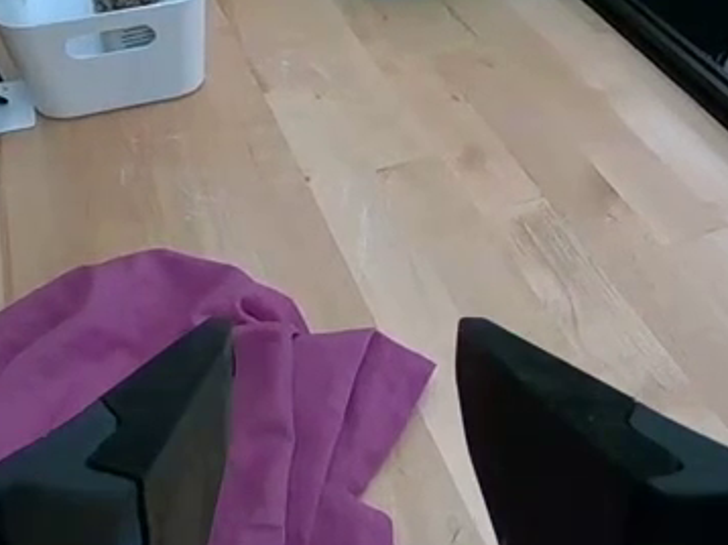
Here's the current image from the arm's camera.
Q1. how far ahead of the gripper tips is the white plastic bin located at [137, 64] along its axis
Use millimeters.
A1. About 365 mm.

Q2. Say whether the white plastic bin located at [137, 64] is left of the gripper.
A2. Yes

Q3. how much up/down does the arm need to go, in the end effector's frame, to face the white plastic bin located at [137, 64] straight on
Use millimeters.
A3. Offset is 4 mm up.

